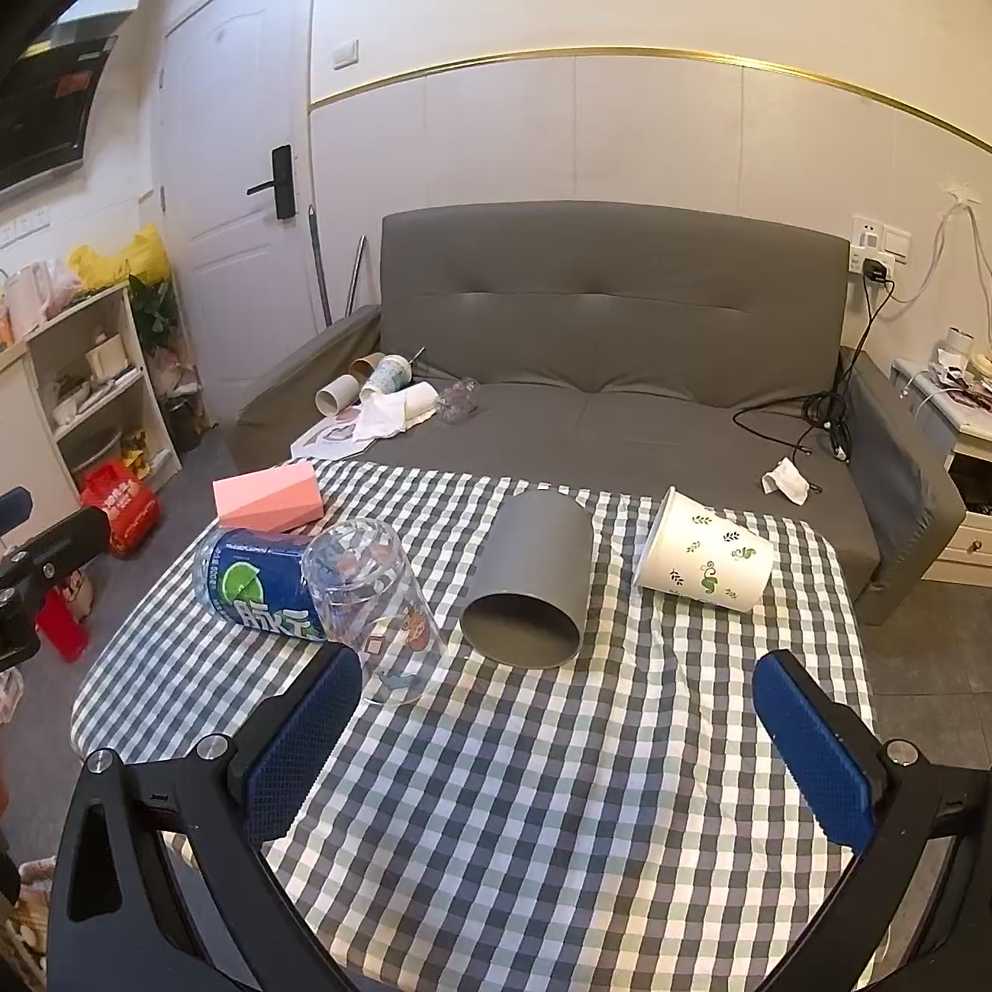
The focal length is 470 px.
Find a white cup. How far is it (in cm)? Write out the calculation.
Position in the image: (697, 555)
Endpoints: (690, 597), (726, 519)
Size in pixels = √((726 - 690)² + (597 - 519)²) = 86 px
True size ≈ 5.6 cm
Distance = focal length · true size / size in pixels = 470 · 5.6 / 86 = 30.6 cm
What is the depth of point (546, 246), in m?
0.955
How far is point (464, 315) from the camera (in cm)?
106.6
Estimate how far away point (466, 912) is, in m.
0.160
